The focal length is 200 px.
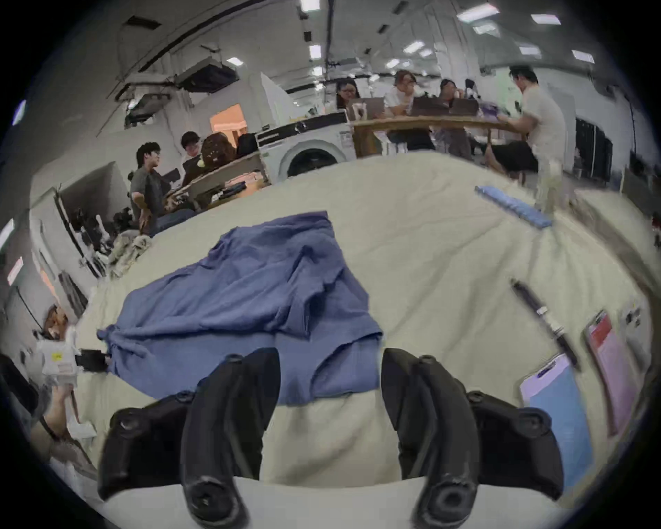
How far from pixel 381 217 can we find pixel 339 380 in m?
0.287

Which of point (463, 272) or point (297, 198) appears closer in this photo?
point (463, 272)

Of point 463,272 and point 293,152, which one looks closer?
point 463,272

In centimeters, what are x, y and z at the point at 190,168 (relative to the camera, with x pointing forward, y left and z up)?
(115.1, 107.7, 73.9)

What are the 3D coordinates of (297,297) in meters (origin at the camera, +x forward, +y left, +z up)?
(0.200, 0.034, -0.035)

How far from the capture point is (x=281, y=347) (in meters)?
0.186

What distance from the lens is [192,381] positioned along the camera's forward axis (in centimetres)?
17.1

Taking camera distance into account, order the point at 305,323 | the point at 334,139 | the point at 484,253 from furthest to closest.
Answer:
the point at 334,139, the point at 484,253, the point at 305,323

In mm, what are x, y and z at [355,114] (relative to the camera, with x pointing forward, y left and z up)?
(972, -156, 918)

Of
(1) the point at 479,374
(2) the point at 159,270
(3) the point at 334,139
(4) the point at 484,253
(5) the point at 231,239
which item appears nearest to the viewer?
(1) the point at 479,374

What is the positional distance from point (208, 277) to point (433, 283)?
36.8cm

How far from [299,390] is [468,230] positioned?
321mm

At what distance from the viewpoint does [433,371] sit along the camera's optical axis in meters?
0.067

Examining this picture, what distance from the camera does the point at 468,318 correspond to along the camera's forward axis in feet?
0.530

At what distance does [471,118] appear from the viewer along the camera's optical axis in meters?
0.865

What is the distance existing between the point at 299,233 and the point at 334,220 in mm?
96

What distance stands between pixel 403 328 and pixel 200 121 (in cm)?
714.7

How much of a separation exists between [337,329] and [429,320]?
92mm

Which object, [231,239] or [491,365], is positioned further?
[231,239]

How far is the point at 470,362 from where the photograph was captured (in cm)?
13.0

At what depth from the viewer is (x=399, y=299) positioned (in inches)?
8.06

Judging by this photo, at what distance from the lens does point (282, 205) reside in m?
0.546

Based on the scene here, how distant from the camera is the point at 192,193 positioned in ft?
4.354
